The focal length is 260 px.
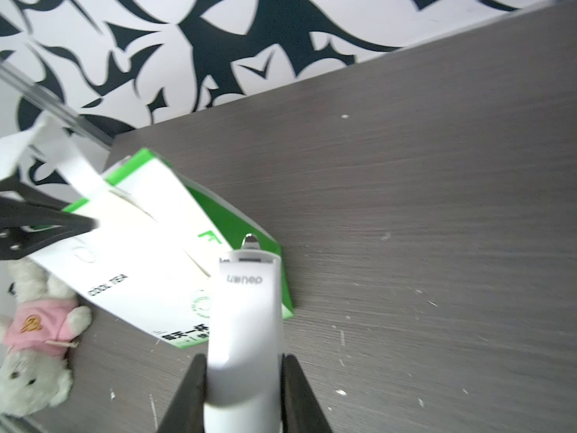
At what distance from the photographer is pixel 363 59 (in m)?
0.510

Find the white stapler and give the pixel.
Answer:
(243, 306)

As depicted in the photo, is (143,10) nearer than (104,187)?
No

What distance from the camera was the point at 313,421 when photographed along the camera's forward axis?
0.065m

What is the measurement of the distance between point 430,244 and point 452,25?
33.8 centimetres

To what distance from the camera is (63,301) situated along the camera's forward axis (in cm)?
51.8

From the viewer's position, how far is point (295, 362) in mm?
87

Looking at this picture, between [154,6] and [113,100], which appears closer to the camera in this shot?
[154,6]

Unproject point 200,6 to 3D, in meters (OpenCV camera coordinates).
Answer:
(-0.157, -0.344, 0.447)

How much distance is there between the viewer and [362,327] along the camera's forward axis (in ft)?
1.118

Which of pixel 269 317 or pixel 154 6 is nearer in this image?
pixel 269 317

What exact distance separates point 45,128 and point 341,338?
0.359 m

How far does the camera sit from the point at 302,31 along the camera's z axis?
0.479m

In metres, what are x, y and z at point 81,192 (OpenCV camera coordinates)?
(-0.172, -0.018, 0.196)

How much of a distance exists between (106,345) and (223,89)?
578 mm

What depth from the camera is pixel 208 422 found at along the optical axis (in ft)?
0.240

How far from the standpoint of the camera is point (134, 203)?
210mm

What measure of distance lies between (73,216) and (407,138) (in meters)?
0.424
